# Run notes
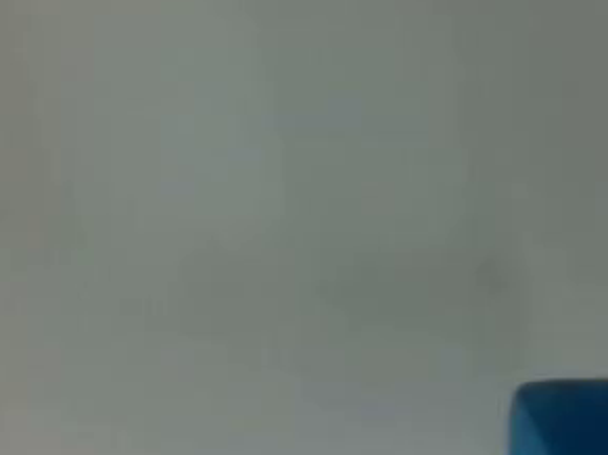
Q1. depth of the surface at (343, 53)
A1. About 7.8 inches.

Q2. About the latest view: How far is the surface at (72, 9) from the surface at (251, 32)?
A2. About 1.1 inches.

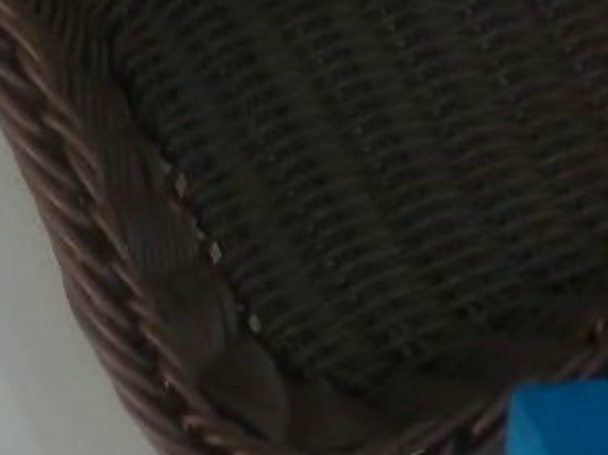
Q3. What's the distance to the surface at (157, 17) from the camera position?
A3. About 13.6 inches.

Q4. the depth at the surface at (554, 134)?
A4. About 13.7 inches.

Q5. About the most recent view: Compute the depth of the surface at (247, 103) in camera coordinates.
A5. About 13.4 inches.

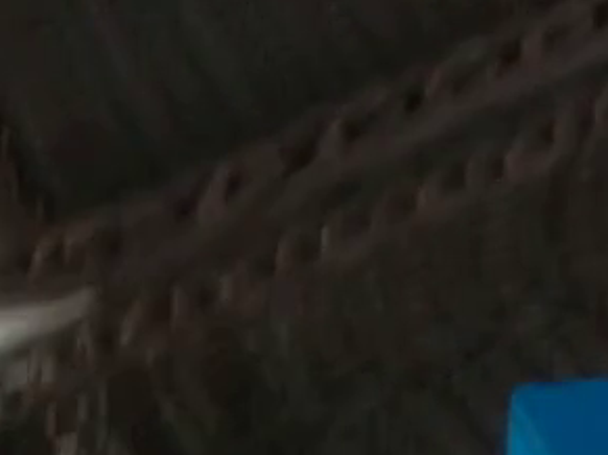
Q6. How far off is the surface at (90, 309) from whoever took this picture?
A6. About 10.3 inches.

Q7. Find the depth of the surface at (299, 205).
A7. About 10.6 inches.

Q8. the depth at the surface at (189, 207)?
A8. About 10.3 inches.

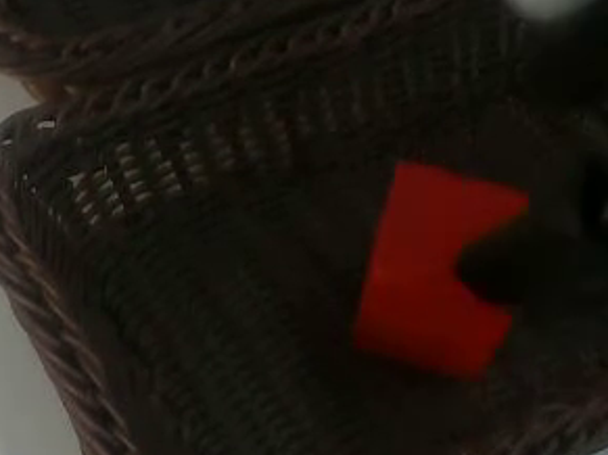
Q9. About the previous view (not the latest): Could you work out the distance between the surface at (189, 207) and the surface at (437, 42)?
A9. About 4.4 inches.

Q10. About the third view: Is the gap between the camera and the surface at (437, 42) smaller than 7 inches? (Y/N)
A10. N.

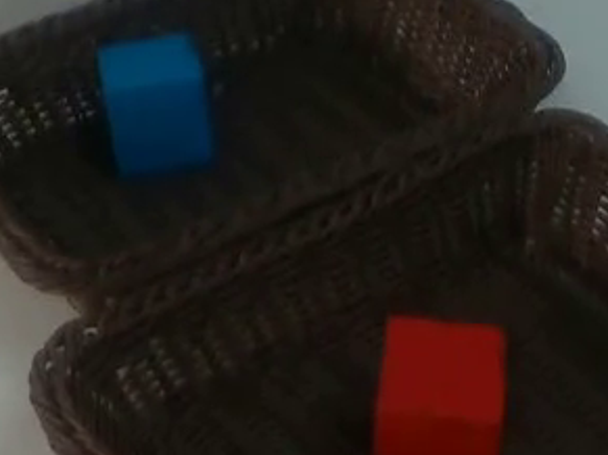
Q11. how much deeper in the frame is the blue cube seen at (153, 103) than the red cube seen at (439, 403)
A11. About 5.8 inches.

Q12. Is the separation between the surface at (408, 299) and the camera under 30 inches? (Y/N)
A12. Y.

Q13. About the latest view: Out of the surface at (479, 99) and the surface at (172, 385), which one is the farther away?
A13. The surface at (479, 99).

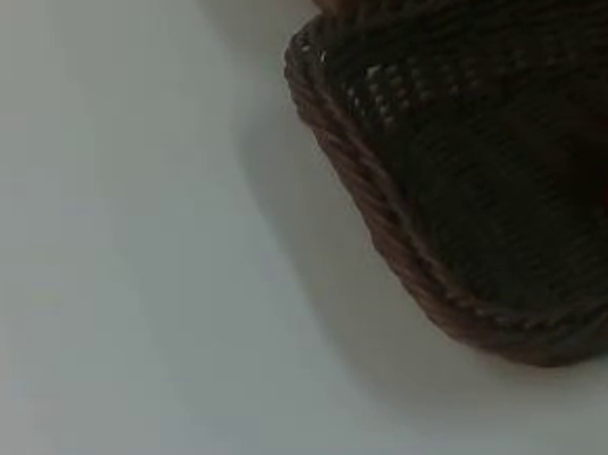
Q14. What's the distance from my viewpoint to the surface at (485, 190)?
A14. About 21.1 inches.

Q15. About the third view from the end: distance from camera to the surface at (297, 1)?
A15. About 18.9 inches.

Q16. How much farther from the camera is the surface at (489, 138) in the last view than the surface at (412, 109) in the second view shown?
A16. 8.3 inches.

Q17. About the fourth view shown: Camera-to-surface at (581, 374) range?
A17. About 18.2 inches.

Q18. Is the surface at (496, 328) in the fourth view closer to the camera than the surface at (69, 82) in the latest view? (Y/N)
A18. Y.

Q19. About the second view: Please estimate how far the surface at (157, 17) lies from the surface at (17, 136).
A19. About 3.2 inches.

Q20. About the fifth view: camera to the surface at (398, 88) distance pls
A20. About 27.9 inches.

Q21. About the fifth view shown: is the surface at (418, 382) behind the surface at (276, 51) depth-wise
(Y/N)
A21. N.

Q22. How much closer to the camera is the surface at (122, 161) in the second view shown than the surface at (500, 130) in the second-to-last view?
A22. 11.9 inches.

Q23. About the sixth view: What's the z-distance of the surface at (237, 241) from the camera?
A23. About 21.3 inches.

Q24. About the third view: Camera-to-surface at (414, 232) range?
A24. About 10.9 inches.

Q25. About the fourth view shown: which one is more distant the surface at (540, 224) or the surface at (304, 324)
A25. The surface at (304, 324).

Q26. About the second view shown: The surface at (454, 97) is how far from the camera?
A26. About 13.7 inches.

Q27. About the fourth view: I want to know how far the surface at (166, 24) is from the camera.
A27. About 18.2 inches.

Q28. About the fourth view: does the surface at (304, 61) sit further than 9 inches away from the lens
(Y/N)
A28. Y.

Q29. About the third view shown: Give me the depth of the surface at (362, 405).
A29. About 12.1 inches.

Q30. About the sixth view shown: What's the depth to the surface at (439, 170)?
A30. About 21.5 inches.

